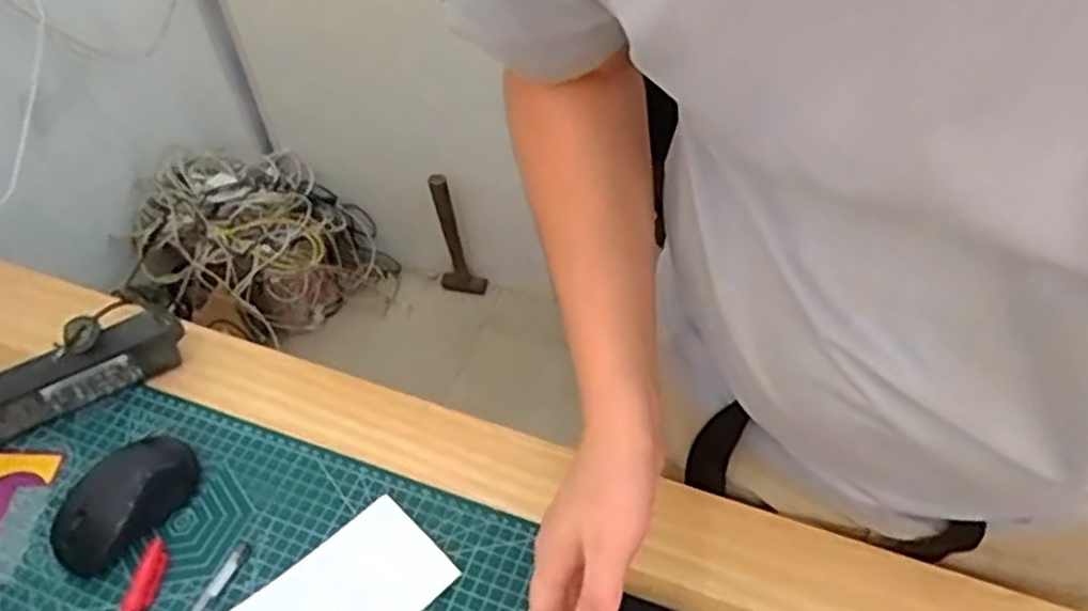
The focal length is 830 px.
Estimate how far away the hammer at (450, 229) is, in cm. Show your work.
Opposite edges: (430, 175), (477, 294)
Actual size across the line of sight ≈ 25.4 cm
Size in the image = √((477 − 430)² + (294 − 175)²) = 128 px
Depth = focal length × actual size / size in the image = 830 × 25.4 / 128 = 164.7 cm
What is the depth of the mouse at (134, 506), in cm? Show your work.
Opposite edges: (55, 557), (189, 445)
Actual size across the line of sight ≈ 12.2 cm
Size in the image = √((189 − 55)² + (557 − 445)²) = 175 px
Depth = focal length × actual size / size in the image = 830 × 12.2 / 175 = 57.9 cm
